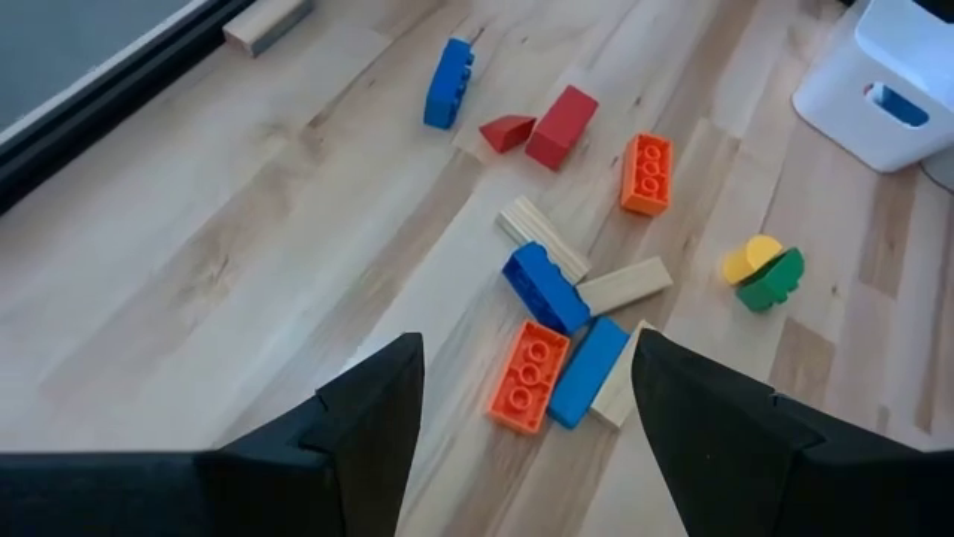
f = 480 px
[INFO] the small orange block at pixel 541,345 width (real): 1.3 in
[INFO] the small orange block at pixel 541,345 major axis length: 2.7 in
[INFO] the blue studded block at pixel 547,293 len: 2.5 in
